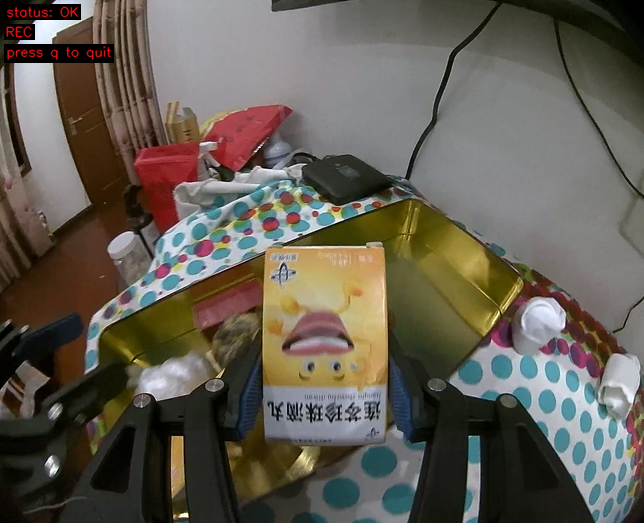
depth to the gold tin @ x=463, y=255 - 230 millimetres
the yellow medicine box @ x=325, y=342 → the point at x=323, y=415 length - 29 millimetres
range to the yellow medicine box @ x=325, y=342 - 94 millimetres
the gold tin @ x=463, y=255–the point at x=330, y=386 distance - 205 millimetres
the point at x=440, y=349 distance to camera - 187 millimetres
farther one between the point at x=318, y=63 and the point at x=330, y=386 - The point at x=318, y=63
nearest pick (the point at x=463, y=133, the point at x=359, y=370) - The point at x=359, y=370
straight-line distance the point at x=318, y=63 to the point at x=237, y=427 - 501 millimetres
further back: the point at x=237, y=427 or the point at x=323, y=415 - The point at x=323, y=415
